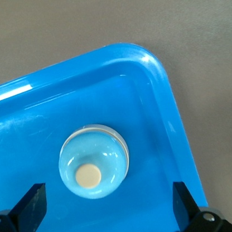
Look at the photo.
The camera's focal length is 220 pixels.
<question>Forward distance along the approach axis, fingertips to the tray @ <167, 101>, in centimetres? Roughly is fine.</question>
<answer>Looks like 1 centimetre.</answer>
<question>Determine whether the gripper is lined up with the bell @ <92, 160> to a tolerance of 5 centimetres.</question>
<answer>Yes</answer>
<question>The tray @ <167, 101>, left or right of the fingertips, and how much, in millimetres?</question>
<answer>My estimate is 45 millimetres right.</answer>
